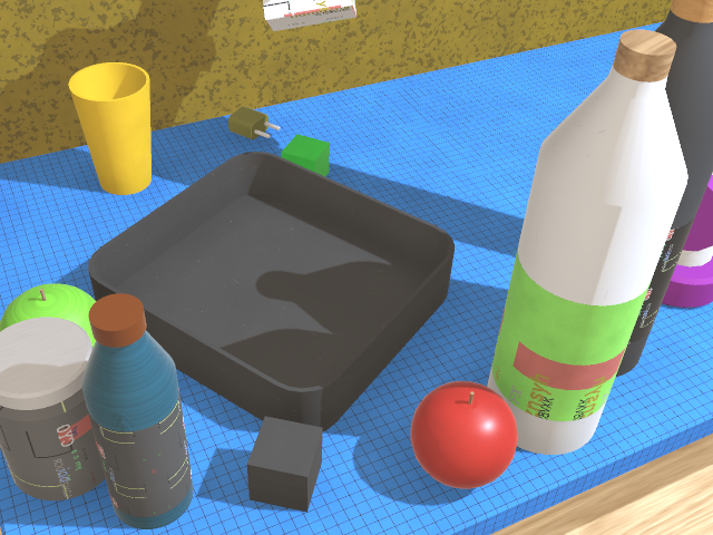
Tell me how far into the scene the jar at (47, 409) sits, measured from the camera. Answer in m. 0.524 metres
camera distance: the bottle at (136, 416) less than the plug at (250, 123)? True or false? true
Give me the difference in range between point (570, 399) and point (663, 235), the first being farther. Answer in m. 0.082 metres
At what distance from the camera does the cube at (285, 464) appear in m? 0.567 metres
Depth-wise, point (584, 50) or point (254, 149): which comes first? point (254, 149)
